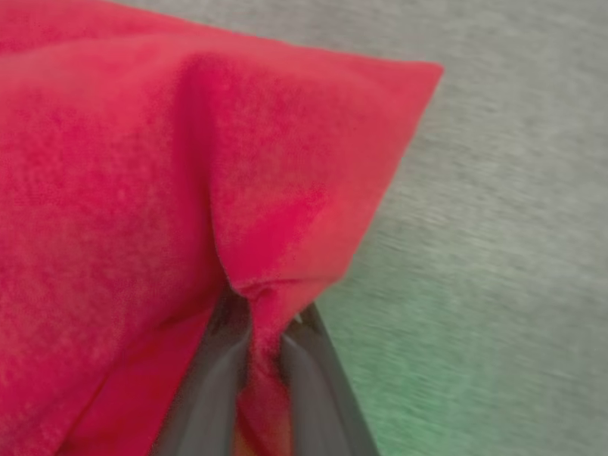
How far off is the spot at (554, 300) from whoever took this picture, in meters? 0.113 m
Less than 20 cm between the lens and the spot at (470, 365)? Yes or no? yes
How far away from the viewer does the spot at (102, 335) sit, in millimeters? 94 mm
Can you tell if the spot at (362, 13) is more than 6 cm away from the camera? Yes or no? yes
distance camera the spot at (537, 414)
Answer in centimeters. 11.2 cm
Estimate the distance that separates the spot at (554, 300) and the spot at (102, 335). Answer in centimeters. 12.4 cm
